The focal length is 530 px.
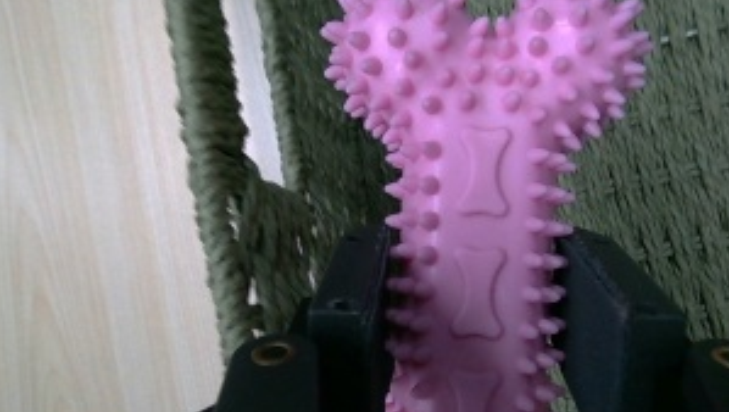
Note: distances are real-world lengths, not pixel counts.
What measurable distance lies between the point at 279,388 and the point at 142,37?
24.8cm

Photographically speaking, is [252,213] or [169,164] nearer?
[252,213]

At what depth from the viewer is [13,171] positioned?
28.5cm

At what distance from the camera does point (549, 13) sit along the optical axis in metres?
0.081

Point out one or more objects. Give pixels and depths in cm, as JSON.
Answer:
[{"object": "spiky pink bone toy", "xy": [483, 237], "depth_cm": 7.9}]

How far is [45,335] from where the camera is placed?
273 millimetres

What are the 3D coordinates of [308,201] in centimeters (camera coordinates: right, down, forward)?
(-1.6, -0.1, 15.8)

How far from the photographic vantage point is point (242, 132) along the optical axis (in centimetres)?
12.3

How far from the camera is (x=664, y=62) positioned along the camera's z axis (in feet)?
0.629

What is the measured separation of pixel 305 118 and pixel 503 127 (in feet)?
0.337

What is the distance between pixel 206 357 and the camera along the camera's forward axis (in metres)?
0.245

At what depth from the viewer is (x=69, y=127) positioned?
0.906 ft

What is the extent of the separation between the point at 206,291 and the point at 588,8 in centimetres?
21.0

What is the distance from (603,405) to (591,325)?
0.011 meters

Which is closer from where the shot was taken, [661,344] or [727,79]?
[661,344]

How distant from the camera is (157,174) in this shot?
0.850ft

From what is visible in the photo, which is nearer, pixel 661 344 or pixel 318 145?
pixel 661 344

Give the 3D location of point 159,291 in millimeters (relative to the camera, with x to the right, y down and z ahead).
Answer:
(-94, 40, 255)
